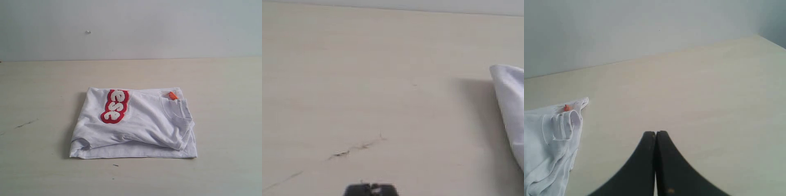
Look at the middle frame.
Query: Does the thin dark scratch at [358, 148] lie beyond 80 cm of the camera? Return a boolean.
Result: False
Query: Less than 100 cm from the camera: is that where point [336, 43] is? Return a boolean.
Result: True
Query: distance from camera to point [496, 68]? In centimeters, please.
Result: Maybe 49.5 cm.
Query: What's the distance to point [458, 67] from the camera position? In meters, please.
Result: Maybe 0.541 m.
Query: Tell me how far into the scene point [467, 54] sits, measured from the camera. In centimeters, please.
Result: The camera is 57.5 cm from point [467, 54].
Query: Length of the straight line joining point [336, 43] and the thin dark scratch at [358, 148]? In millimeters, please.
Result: The distance is about 217 mm.
